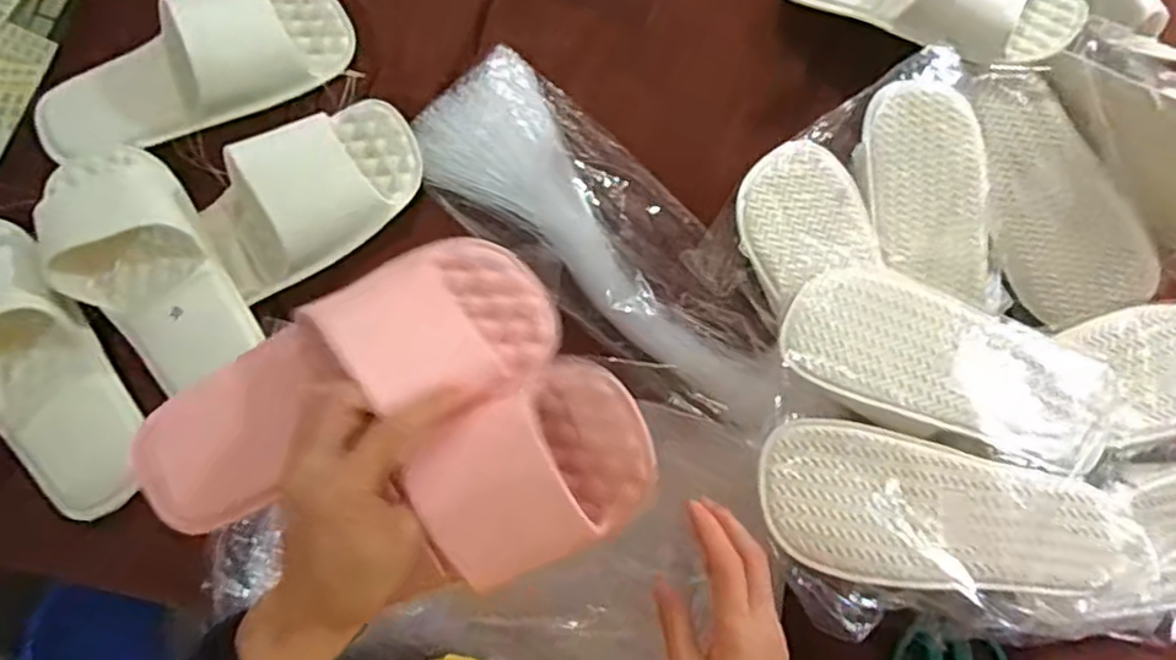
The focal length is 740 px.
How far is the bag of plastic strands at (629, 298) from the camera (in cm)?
60.4
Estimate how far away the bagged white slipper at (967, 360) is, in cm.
52.0
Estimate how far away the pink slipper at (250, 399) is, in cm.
39.6
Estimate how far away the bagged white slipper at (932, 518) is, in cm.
49.0
